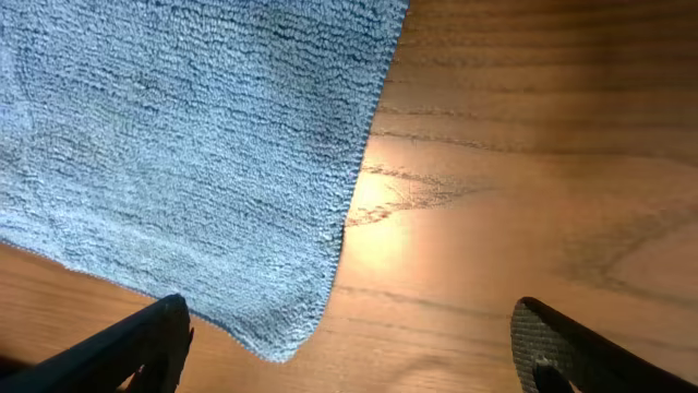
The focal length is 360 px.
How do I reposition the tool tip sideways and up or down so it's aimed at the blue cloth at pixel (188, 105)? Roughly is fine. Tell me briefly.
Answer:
Move 6 cm left and 5 cm up.
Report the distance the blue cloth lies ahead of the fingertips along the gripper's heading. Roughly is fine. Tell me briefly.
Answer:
Something like 6 cm.
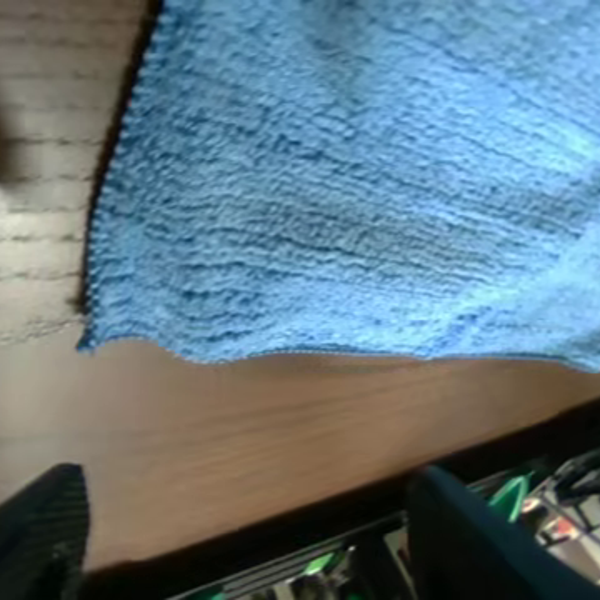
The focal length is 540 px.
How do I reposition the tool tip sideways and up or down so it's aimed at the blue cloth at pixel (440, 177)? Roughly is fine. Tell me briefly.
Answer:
Move 5 cm right and 4 cm up.
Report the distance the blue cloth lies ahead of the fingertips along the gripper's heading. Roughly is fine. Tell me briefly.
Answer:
Something like 7 cm.
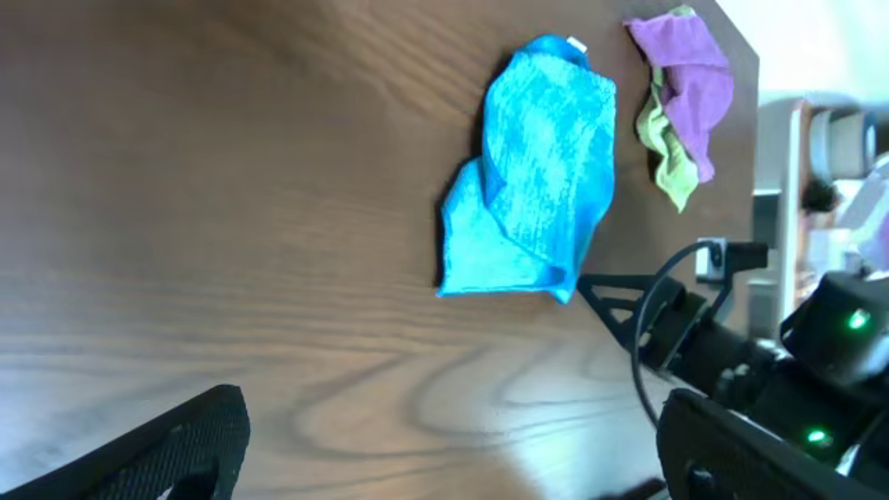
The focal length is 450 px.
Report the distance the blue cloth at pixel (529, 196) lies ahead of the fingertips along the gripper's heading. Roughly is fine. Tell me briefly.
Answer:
Something like 30 cm.
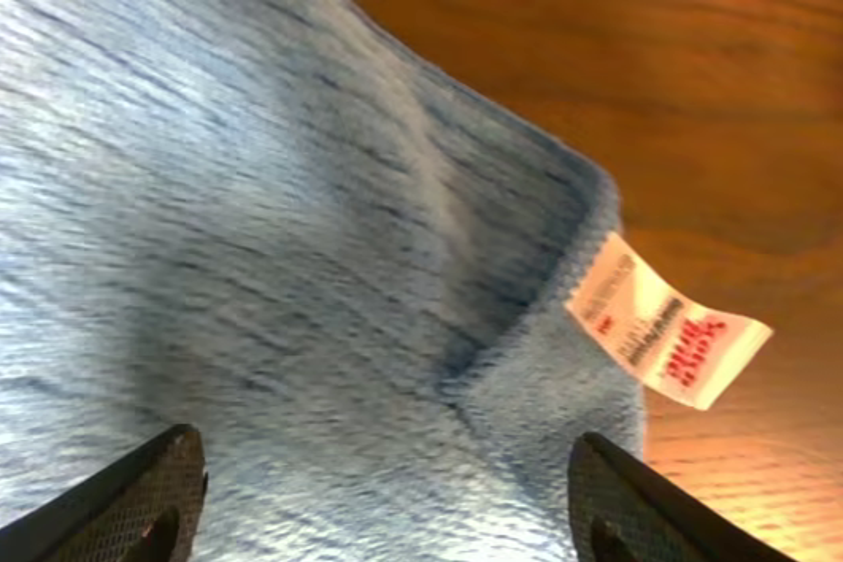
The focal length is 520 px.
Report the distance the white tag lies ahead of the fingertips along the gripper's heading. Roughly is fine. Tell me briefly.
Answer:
Something like 4 cm.
